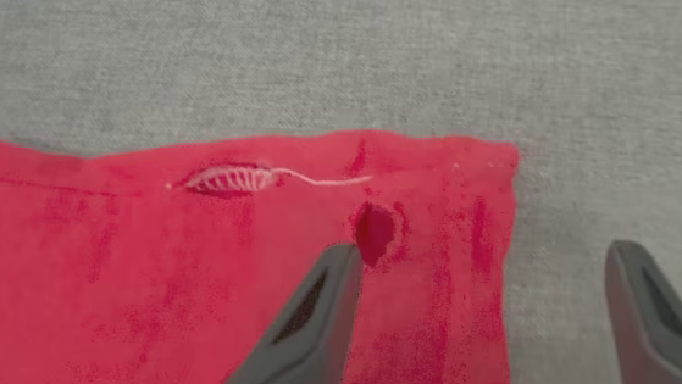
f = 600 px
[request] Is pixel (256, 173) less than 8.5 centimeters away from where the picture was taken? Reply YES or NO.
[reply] NO
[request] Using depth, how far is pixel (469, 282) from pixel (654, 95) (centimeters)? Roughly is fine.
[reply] 8
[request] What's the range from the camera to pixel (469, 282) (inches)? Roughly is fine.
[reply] 5
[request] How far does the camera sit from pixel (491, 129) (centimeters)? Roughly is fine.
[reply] 16
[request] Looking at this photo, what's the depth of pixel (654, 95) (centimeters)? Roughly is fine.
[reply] 16
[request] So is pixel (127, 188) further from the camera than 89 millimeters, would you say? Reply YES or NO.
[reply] YES
